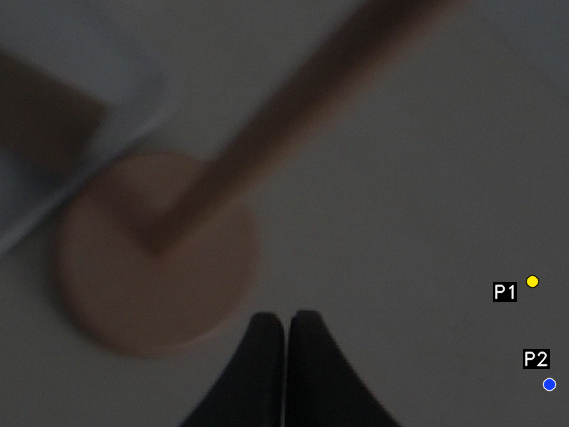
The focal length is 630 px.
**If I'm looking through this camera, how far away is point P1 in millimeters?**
549 mm or so.

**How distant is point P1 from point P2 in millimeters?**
About 86 mm.

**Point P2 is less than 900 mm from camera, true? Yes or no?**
Yes.

